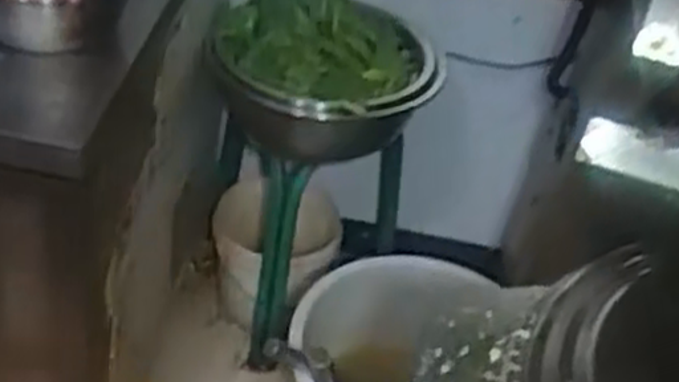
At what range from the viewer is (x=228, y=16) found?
1587mm

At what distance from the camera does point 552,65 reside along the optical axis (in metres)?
1.727

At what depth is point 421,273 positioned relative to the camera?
1541 millimetres

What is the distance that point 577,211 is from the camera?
1.418 metres

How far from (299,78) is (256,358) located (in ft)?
2.163

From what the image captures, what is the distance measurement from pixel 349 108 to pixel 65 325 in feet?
1.708

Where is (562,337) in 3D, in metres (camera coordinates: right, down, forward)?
(0.200, 0.132, 0.896)

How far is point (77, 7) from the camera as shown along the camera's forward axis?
3.737ft

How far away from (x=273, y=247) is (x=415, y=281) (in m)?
0.464

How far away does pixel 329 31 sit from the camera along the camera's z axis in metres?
1.604

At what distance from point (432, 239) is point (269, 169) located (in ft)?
1.217

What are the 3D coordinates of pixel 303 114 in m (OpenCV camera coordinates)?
(-0.056, -0.115, 1.510)

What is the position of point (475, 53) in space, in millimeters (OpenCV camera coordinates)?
(235, -237, 1738)

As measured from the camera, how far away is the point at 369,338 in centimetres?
161.4

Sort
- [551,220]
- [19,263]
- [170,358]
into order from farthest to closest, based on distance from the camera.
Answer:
[170,358], [551,220], [19,263]

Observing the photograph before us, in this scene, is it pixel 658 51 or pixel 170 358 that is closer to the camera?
pixel 658 51

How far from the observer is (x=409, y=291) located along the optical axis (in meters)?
1.562

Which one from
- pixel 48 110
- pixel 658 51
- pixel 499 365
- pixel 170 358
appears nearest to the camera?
pixel 499 365

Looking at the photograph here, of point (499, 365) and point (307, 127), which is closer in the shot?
point (499, 365)

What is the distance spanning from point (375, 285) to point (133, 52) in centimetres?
54.8

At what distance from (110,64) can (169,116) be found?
23.2 cm

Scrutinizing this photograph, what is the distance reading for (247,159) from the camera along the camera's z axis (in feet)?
6.273

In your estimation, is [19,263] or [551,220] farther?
[551,220]
